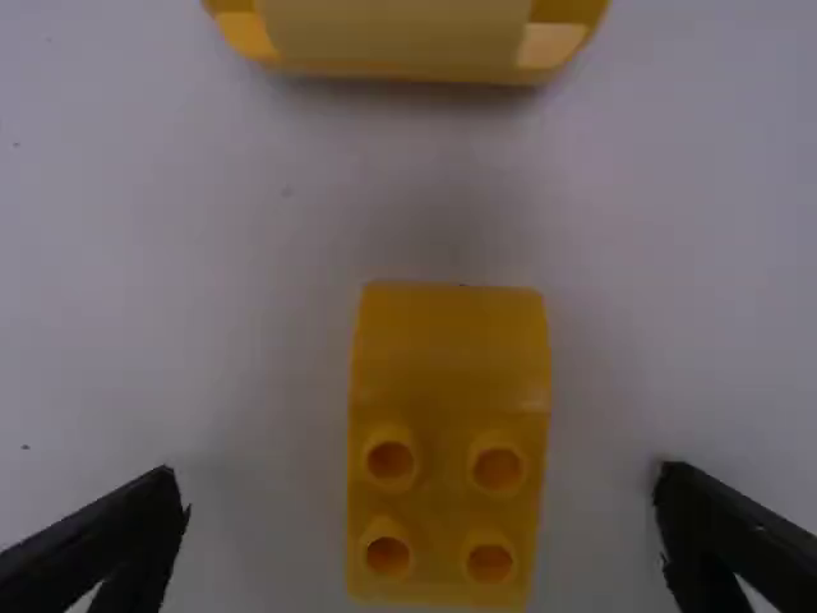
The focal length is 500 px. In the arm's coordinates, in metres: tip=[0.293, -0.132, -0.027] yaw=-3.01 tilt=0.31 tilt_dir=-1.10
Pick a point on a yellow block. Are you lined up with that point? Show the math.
Yellow block: at (449, 441)
Going straight down, the gripper lands at: (422, 492)
Error right in the image: about 0.006 m
Error up in the image: about 0.017 m
Image right, in the arm's axes = (cos(yaw), sin(yaw)) = (cos(-3.01), sin(-3.01)) = (-0.991, -0.131)
Image up, in the arm's axes = (-sin(yaw), cos(yaw)) = (0.131, -0.991)
Move = error right * image right + error up * image up = 0.006 * (-0.991, -0.131) + 0.017 * (0.131, -0.991) = (-0.004, -0.018) m
Goal = tip + move = (0.293, -0.132) + (-0.004, -0.018) = (0.289, -0.150) m
Length of the move = sqrt((-0.004)^2 + (-0.018)^2) = 0.018 m
Lined up (within 0.02 m)? 0.018 < 0.02, so yes
